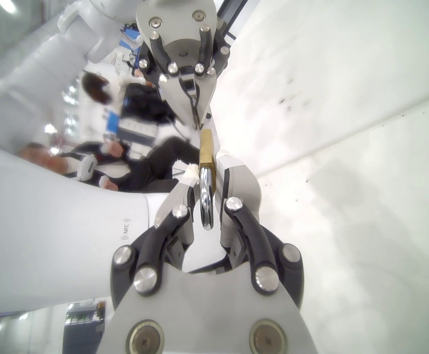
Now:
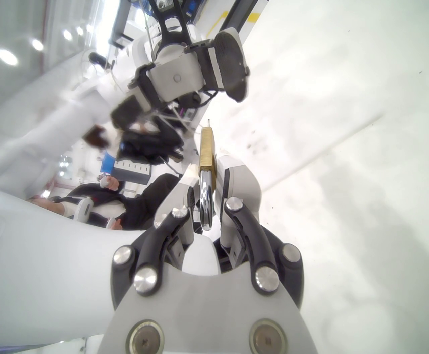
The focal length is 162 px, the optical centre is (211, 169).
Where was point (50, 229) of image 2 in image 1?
[34, 186]
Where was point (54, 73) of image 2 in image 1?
[56, 21]
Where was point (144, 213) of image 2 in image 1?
[149, 175]
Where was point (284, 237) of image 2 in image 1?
[317, 220]
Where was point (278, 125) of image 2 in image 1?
[328, 73]
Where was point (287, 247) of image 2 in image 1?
on the gripper
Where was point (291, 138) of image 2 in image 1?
[347, 92]
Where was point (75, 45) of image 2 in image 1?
out of view
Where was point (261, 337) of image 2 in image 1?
on the gripper
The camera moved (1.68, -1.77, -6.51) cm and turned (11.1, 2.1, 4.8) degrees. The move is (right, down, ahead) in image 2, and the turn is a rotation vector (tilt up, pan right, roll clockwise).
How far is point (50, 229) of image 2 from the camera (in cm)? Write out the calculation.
Same point in image 1: (34, 186)
Lens distortion: too large to triangulate
Depth by eye ≈ 27.9 cm
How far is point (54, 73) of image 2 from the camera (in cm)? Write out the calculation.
Same point in image 1: (56, 21)
Lens distortion: too large to triangulate
Depth by eye ≈ 383.6 cm
